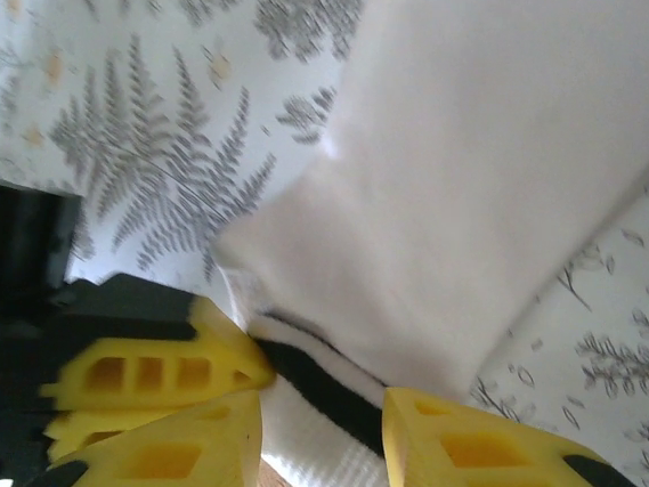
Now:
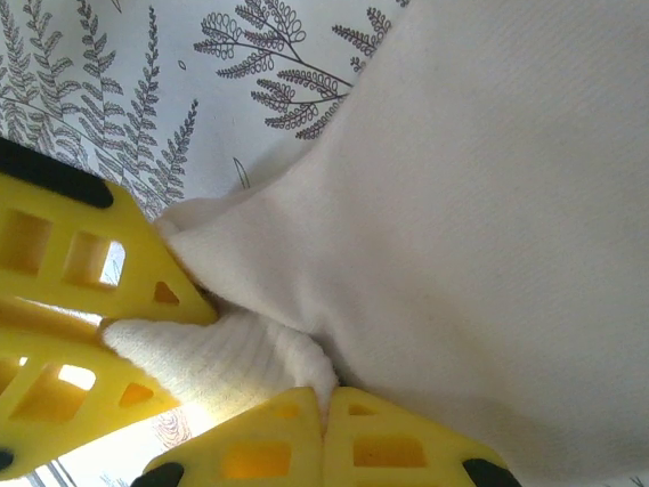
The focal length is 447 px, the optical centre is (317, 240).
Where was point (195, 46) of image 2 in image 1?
[278, 118]
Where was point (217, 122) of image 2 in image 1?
[289, 172]
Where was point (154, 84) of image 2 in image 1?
[239, 142]
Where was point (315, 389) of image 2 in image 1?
moved
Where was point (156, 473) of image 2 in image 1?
on the gripper
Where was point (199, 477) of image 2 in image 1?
on the gripper
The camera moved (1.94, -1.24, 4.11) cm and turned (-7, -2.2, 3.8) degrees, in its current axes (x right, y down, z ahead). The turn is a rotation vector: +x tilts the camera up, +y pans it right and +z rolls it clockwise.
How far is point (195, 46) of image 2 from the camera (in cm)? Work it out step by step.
Same point in image 1: (278, 118)
Lens distortion: small
Corrected for the turn = (278, 118) rotated by (7, 2.2, -3.8) degrees = (284, 60)
Parallax in x = 284 − 195 = 89 px
Pixels from centre = 284 − 317 = -33 px
Depth = (focal length × move right − pixels from centre × move ahead) / parallax = (447 × 1.94 − (-33) × 4.11) / 89 = (867.18 − (-135.63)) / 89 = 1002.81 / 89 = 11.3 cm
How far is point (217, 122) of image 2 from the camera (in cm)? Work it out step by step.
Same point in image 1: (289, 172)
Lens distortion: small
Corrected for the turn = (289, 172) rotated by (7, 2.2, -3.8) degrees = (299, 117)
Parallax in x = 299 − 217 = 82 px
Pixels from centre = 299 − 317 = -18 px
Depth = (focal length × move right − pixels from centre × move ahead) / parallax = (447 × 1.94 − (-18) × 4.11) / 82 = (867.18 − (-73.98)) / 82 = 941.16 / 82 = 11.5 cm
